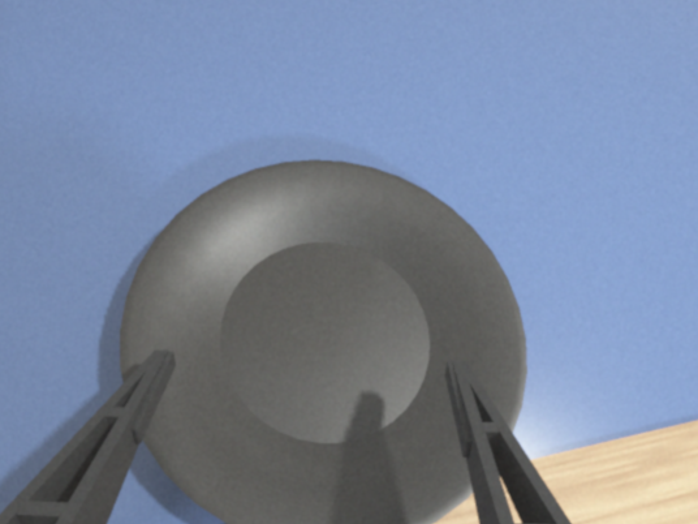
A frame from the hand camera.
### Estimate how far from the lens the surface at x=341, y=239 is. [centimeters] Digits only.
21.1

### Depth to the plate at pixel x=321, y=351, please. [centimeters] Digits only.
18.8

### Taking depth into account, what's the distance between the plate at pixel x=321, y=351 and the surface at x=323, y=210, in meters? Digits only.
0.059

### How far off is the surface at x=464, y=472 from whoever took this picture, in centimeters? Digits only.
16.2

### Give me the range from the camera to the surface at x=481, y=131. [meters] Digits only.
0.261

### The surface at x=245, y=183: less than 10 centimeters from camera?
no

